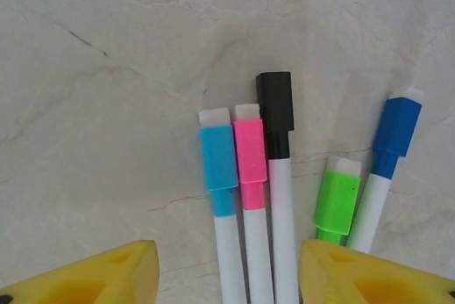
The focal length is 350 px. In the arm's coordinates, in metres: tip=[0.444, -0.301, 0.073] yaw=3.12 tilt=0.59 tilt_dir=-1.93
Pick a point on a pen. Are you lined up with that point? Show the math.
Pen: at (216, 132)
Spot straight below the gripper: (202, 226)
Gap right in the image ~ 0.004 m
Gap up in the image ~ 0.037 m
Image right, in the arm's axes = (cos(yaw), sin(yaw)) = (cos(3.12), sin(3.12)) = (-1.000, 0.022)
Image up, in the arm's axes = (-sin(yaw), cos(yaw)) = (-0.022, -1.000)
Move = gap right * image right + gap up * image up = 0.004 * (-1.000, 0.022) + 0.037 * (-0.022, -1.000) = (-0.005, -0.037) m
Goal = tip + move = (0.444, -0.301) + (-0.005, -0.037) = (0.439, -0.338) m
Distance to move = sqrt((-0.005)**2 + (-0.037)**2) = 0.037 m
Lined up (within 0.02 m)? 0.037 >= 0.02, so no
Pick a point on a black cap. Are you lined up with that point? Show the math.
Black cap: at (273, 83)
Spot straight below the gripper: (202, 226)
Gap right in the image ~ 0.027 m
Gap up in the image ~ 0.057 m
Image right, in the arm's axes = (cos(yaw), sin(yaw)) = (cos(3.12), sin(3.12)) = (-1.000, 0.022)
Image up, in the arm's axes = (-sin(yaw), cos(yaw)) = (-0.022, -1.000)
Move = gap right * image right + gap up * image up = 0.027 * (-1.000, 0.022) + 0.057 * (-0.022, -1.000) = (-0.028, -0.056) m
Goal = tip + move = (0.444, -0.301) + (-0.028, -0.056) = (0.416, -0.357) m
Distance to move = sqrt((-0.028)**2 + (-0.056)**2) = 0.063 m
Lined up (within 0.02 m)? 0.063 >= 0.02, so no
